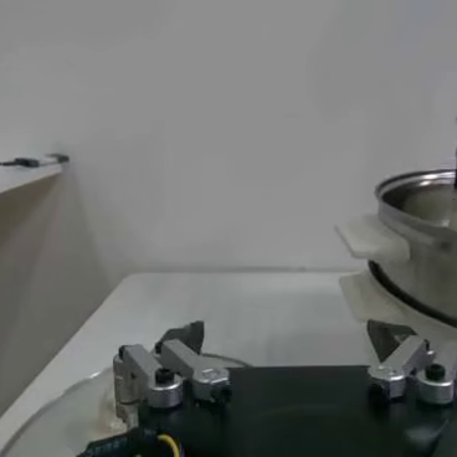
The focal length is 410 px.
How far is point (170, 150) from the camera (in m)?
0.694
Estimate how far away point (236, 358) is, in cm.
50.5
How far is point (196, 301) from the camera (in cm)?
64.7
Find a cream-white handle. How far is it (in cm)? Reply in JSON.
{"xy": [374, 244], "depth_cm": 32.4}
